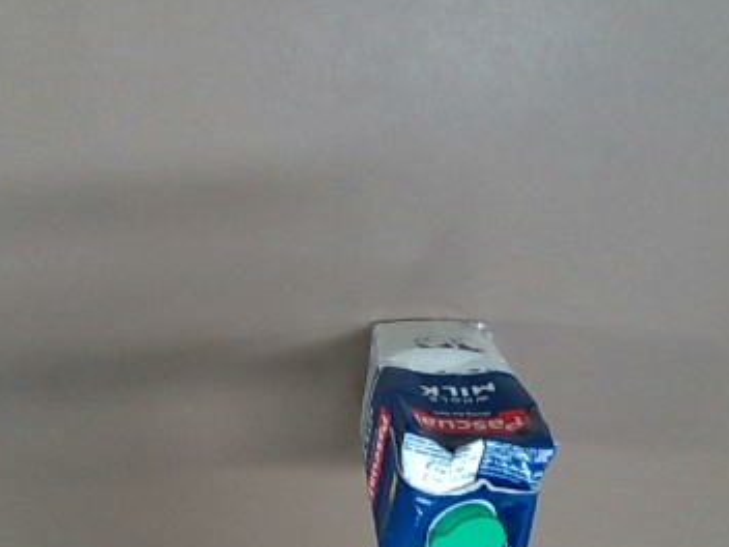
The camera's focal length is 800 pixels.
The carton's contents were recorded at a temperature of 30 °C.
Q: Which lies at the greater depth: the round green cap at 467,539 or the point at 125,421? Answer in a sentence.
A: Between the round green cap at 467,539 and the point at 125,421, the object deeper in the scene is the point at 125,421.
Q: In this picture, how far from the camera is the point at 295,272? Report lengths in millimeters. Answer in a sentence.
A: From where the picture was taken, the point at 295,272 is about 507 mm away.
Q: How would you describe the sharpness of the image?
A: Slightly soft and grainy.
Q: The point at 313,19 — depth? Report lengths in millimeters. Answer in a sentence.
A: The z-distance from the camera to the point at 313,19 is 475 mm.
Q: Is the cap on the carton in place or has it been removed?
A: The cap is in place on the carton.
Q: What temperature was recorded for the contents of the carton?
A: The recorded temperature of the contents was 30 °C.
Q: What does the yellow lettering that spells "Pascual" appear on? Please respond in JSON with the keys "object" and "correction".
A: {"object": "a milk carton", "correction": "The lettering that spells Pascual is white, not yellow."}
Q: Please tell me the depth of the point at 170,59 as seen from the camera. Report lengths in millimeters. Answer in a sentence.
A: The range from the camera to the point at 170,59 is 476 mm.
